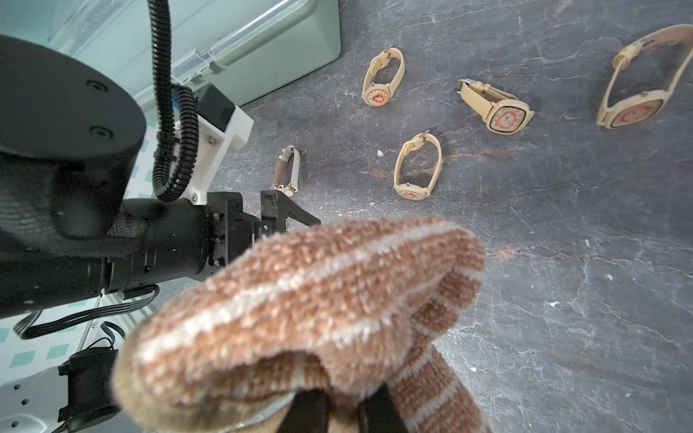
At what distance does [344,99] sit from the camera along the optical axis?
1.214ft

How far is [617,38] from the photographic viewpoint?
241mm

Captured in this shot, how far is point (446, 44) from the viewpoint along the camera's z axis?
0.316 meters

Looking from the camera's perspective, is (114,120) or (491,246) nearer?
(114,120)

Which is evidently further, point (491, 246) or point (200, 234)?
point (491, 246)

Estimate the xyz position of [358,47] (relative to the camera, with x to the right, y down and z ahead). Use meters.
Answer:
(0.027, -0.236, 0.377)

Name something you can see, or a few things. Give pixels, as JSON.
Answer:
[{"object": "cloth", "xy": [300, 292]}]

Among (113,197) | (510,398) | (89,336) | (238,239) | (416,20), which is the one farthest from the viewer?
(89,336)

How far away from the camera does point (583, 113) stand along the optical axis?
241mm

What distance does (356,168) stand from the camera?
340mm

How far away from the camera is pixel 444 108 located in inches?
11.90

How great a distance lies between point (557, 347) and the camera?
21.9 centimetres

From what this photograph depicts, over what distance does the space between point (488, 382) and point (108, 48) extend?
24.35 inches

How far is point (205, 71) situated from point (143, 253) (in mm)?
309

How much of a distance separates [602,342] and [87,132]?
363mm

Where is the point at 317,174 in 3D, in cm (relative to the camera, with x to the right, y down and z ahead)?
(-3.6, -5.1, 36.7)

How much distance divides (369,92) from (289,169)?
0.163 meters

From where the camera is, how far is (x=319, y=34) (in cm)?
33.2
